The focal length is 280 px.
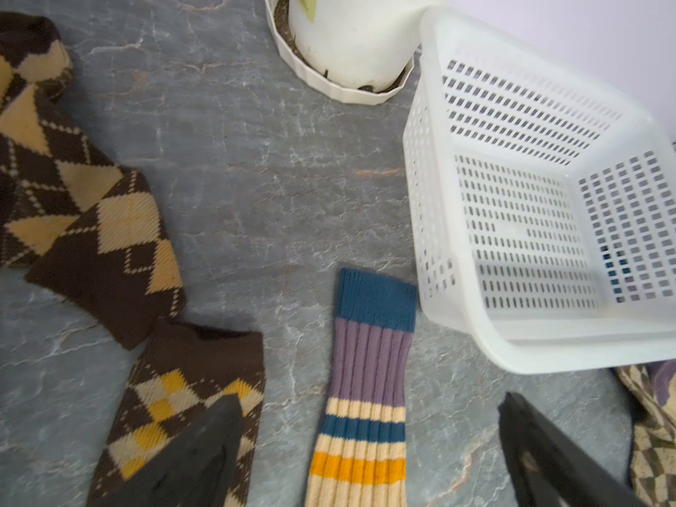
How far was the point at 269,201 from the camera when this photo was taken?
24.4 centimetres

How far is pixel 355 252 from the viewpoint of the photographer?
25.5 centimetres

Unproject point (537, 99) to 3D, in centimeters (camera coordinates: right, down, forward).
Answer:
(22.0, -16.0, 29.2)

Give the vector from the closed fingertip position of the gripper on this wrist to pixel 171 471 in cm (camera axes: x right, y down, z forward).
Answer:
(-4.6, -0.4, -2.8)

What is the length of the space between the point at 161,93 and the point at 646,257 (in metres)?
0.516

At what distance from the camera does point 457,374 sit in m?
0.252

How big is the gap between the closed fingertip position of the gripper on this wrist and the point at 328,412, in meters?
0.127

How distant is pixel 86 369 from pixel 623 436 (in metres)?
0.498

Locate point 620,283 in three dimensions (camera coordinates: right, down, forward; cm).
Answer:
(34.1, 3.3, 31.2)

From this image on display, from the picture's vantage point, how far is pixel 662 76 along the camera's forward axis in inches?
16.07

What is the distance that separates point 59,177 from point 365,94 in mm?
245

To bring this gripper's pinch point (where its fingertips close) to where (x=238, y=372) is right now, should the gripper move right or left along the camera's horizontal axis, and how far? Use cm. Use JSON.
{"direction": "left", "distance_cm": 7.1}

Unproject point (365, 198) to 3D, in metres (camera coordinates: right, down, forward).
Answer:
(0.028, -0.050, 0.274)

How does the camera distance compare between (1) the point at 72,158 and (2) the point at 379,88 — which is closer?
(1) the point at 72,158

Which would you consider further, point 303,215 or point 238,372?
point 303,215

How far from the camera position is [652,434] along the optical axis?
291 millimetres

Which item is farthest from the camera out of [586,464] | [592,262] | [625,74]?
[625,74]

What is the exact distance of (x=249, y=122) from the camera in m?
0.259

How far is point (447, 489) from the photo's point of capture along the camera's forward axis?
0.222 m

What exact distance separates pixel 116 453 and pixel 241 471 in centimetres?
6.6

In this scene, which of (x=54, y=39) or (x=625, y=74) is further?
(x=625, y=74)

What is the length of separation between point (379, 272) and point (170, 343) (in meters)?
0.161

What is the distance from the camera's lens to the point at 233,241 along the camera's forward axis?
226 mm

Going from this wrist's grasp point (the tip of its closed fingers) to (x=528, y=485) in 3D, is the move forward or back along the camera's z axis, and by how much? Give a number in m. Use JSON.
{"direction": "back", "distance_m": 0.019}

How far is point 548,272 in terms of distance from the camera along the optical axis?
31.7 centimetres

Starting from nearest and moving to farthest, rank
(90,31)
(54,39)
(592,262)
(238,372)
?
(238,372) < (54,39) < (90,31) < (592,262)

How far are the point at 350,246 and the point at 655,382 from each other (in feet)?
1.360
